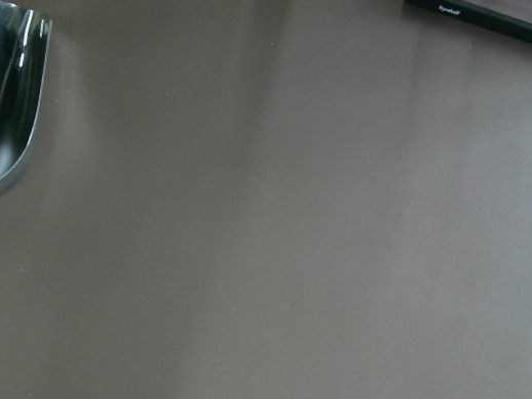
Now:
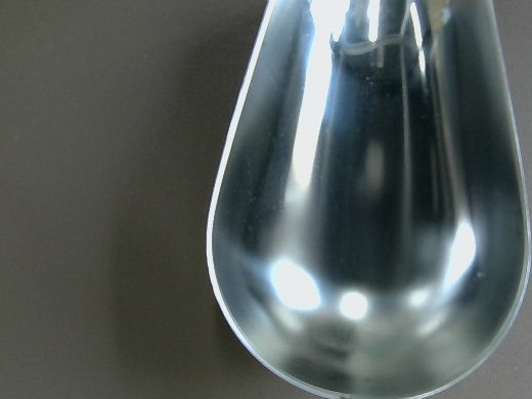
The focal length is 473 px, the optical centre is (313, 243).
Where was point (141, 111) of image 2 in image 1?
out of view
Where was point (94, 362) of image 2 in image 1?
out of view
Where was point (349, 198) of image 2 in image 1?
out of view
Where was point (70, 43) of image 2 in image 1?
out of view
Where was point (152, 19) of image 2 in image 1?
out of view
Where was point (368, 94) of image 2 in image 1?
out of view
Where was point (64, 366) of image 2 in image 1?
out of view
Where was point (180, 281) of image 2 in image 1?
out of view
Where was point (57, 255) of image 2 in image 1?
out of view
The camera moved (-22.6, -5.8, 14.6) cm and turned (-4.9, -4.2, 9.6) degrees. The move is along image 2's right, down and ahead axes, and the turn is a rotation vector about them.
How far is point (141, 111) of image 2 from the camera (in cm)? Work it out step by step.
In image 1: out of view, so can't triangulate
Depth by eye ≈ 18.0 cm
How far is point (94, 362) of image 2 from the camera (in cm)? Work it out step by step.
In image 1: out of view, so can't triangulate
Depth by eye ≈ 18.5 cm
